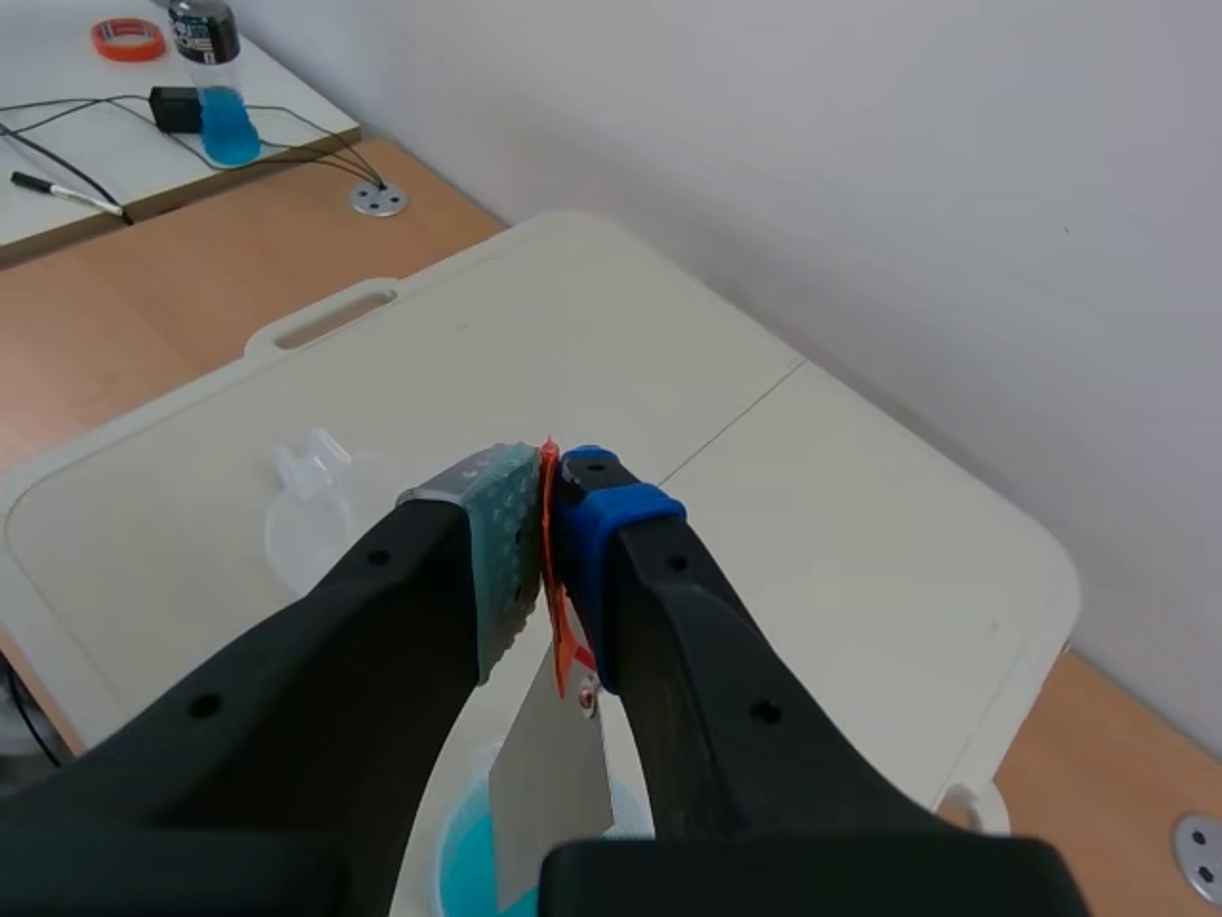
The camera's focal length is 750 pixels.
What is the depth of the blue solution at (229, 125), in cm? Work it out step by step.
Physical size: about 5.8 cm
Endpoints: (202, 127), (250, 124)
Size in pixels = sqrt((250 - 202)^2 + (127 - 124)^2) = 48 px
Distance = focal length * physical size / size in pixels = 750 * 5.8 / 48 = 90.6 cm
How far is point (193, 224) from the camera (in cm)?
90.4
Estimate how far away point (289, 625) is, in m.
0.074
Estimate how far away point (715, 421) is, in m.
0.572
